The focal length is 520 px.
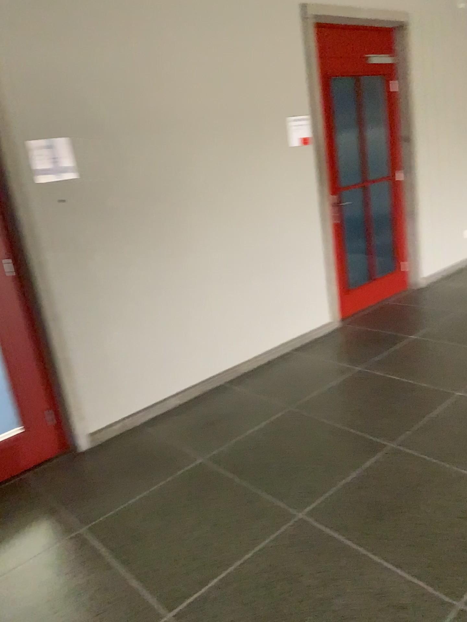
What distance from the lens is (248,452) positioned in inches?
106

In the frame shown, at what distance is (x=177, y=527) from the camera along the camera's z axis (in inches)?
86.7

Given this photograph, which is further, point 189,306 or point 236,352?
point 236,352

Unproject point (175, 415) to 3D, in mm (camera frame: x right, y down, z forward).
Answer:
(-358, 697, 3236)

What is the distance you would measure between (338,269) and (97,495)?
8.71ft

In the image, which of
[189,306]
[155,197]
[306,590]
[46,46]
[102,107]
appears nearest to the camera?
[306,590]

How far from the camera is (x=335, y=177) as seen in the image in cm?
424

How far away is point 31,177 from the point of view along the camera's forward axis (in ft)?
8.69

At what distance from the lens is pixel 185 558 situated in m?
2.02

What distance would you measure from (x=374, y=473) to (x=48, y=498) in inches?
61.8

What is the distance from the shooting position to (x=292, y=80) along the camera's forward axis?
149 inches

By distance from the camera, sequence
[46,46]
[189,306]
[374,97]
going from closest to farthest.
1. [46,46]
2. [189,306]
3. [374,97]

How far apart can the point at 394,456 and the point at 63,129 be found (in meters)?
2.36

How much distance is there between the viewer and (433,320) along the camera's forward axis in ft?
13.8

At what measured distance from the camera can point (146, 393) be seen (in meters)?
3.26

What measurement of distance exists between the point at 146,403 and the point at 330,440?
121 centimetres

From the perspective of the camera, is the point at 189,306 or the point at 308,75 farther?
the point at 308,75

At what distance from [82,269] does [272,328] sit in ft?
5.25

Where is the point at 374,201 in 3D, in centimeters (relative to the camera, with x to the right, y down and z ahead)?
(130, -94, 472)

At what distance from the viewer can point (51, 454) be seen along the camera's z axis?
2.90m

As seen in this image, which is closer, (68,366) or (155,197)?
(68,366)

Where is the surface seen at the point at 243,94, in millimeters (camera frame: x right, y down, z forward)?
(74, -1423, 3510)

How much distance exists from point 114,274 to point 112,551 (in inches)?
59.4
